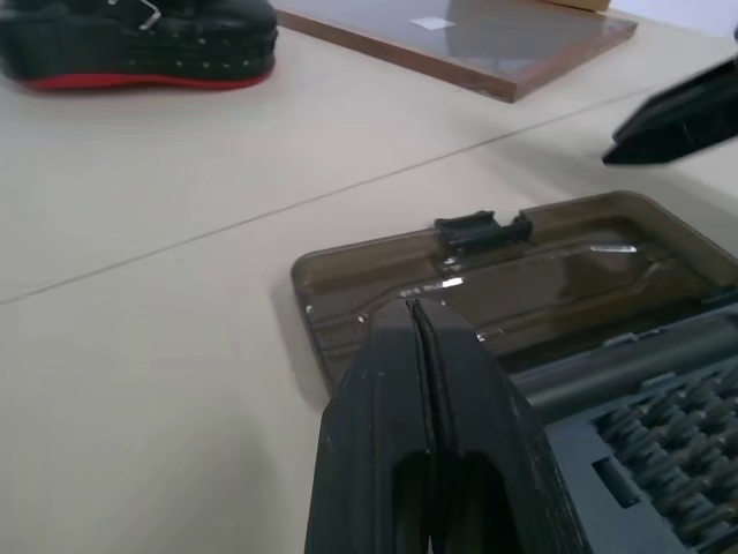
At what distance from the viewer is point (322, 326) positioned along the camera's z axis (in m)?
0.19

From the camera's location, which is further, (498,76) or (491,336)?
(498,76)

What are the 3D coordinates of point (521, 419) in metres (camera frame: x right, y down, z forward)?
(0.021, 0.019, 0.063)

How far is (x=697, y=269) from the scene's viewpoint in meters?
0.23

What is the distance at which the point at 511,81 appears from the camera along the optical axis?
376mm

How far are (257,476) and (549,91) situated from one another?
394 millimetres

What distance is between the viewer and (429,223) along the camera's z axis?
9.84 inches

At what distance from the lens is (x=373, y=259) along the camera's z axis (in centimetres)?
22.5

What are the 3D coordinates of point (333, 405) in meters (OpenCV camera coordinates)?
(-0.005, 0.018, 0.068)

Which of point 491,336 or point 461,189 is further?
point 461,189

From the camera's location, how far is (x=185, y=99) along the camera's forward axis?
1.187ft

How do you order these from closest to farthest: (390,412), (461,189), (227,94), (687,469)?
(390,412)
(687,469)
(461,189)
(227,94)

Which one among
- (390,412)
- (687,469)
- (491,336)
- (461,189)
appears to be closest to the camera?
(390,412)

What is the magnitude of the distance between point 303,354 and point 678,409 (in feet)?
0.44

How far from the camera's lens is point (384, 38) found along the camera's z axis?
1.455 ft

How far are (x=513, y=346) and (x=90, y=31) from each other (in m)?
0.35

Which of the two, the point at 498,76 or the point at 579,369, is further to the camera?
the point at 498,76

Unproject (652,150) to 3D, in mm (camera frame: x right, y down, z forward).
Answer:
(162, -74, 262)

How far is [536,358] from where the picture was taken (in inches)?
7.40

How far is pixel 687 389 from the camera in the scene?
0.525 feet

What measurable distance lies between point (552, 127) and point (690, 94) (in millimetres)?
117

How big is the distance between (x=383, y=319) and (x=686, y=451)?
0.13 meters

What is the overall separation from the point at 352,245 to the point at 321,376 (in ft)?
0.26
